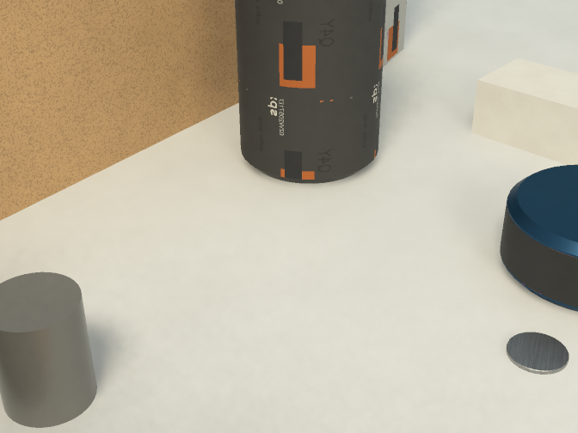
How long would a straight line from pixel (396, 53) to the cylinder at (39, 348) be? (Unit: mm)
about 424 mm
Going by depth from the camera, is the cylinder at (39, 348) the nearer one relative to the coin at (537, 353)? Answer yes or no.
yes
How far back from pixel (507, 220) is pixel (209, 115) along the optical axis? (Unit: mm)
about 162 mm
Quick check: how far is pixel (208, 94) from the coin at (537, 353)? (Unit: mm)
about 287 mm
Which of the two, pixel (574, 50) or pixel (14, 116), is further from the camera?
pixel (574, 50)
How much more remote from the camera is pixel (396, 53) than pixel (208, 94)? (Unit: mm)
about 97 mm
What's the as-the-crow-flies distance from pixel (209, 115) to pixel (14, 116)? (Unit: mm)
about 154 mm
